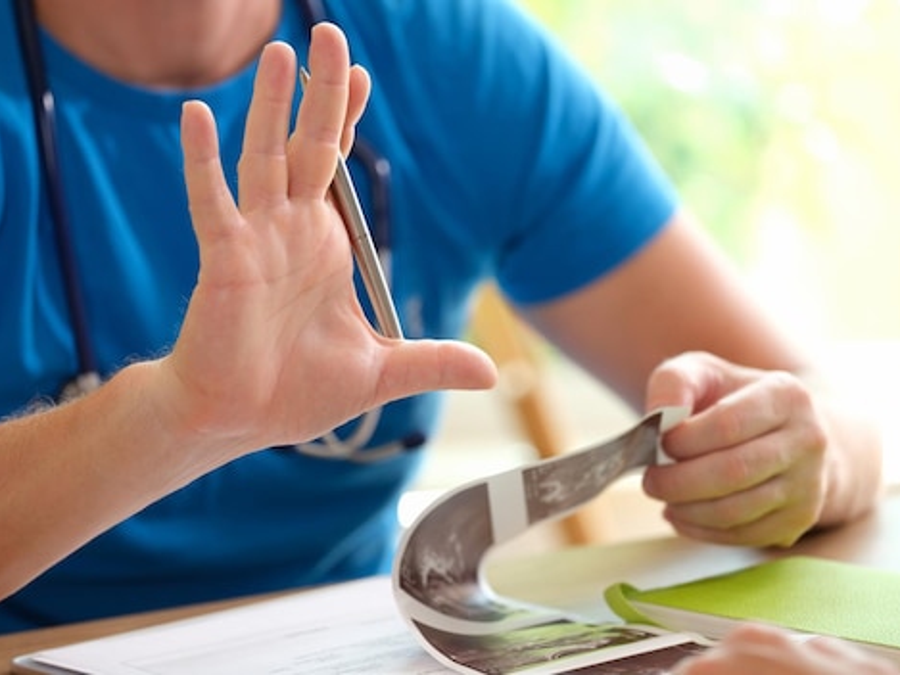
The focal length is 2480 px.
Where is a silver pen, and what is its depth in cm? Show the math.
Pixel: (361, 244)
Edges: (304, 68), (394, 338)
Size in the image = √((394 − 304)² + (338 − 68)²) = 285 px
Real size ≈ 13.0 cm
Distance = focal length × real size / size in the image = 2480 × 13.0 / 285 = 113.1 cm
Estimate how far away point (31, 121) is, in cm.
141.3
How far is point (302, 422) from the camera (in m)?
1.10
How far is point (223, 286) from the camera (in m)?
1.05
